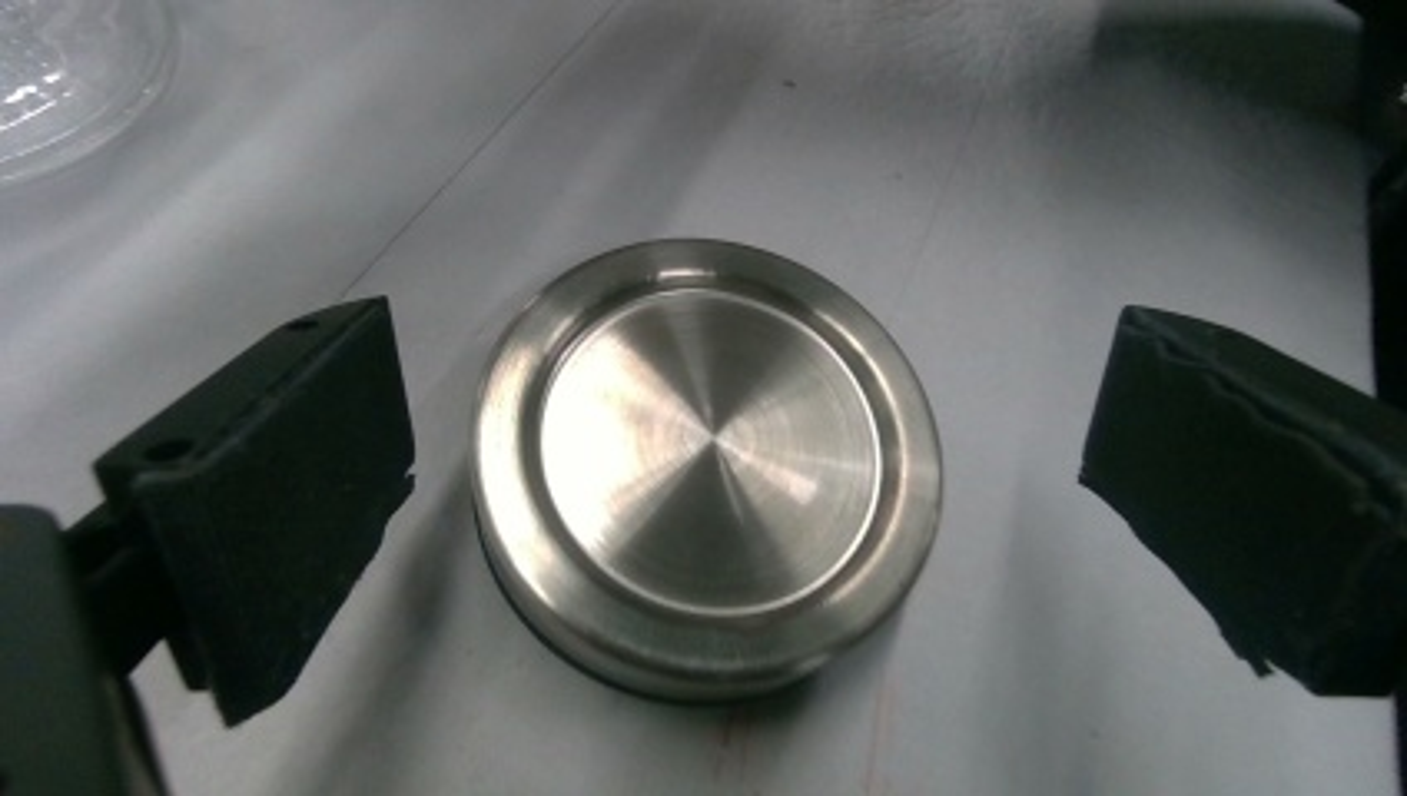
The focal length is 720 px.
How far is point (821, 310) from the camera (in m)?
0.122
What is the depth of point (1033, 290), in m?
0.160
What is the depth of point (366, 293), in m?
0.130
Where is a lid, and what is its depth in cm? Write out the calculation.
Position in the image: (711, 482)
Edges: (472, 469), (937, 469)
Apparent size = 937 - 472 = 465 px
Real size: about 7.0 cm
Distance = focal length * real size / apparent size = 720 * 7.0 / 465 = 10.8 cm
